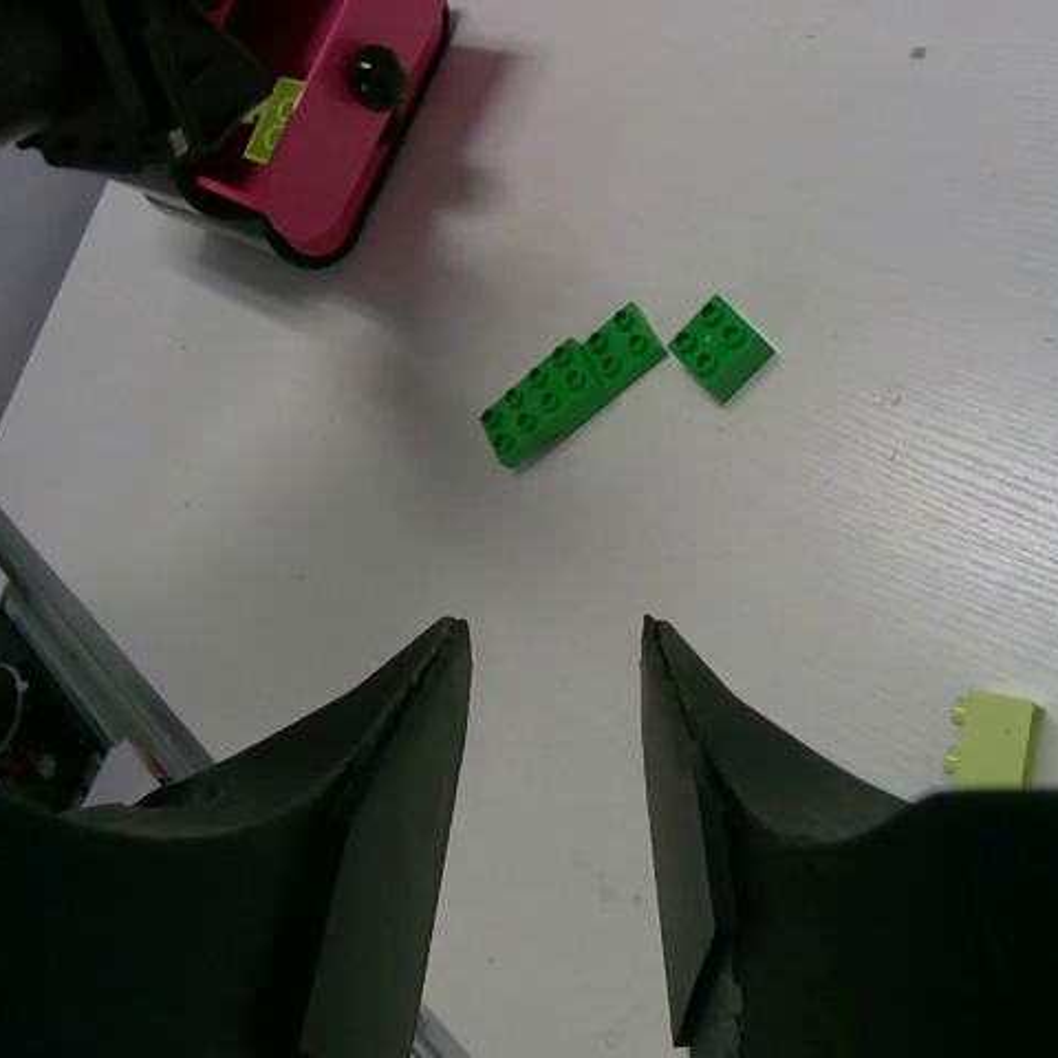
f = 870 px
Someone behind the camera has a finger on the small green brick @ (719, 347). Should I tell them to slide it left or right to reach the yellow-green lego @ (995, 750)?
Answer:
right
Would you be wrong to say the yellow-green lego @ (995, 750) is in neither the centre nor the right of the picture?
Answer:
yes
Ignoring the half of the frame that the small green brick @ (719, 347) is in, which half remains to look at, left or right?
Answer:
left
